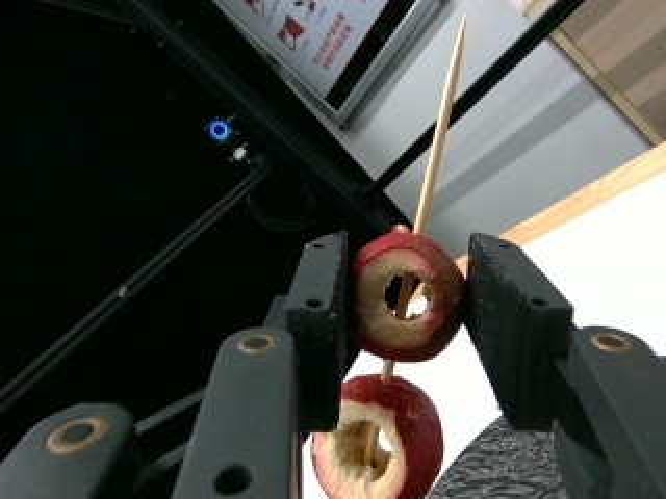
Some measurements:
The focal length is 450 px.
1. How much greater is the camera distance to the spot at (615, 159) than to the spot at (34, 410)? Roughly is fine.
About 18 centimeters.
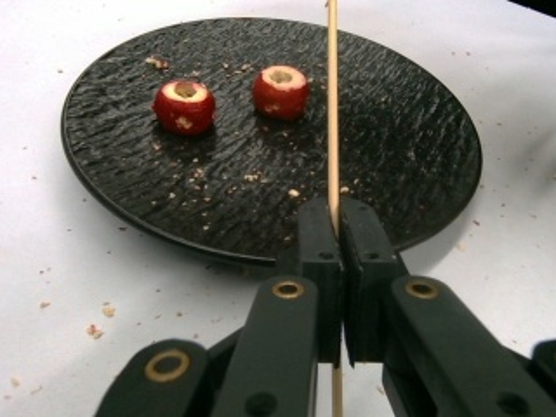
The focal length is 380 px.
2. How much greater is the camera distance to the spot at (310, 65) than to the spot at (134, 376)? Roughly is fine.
About 19 centimeters.
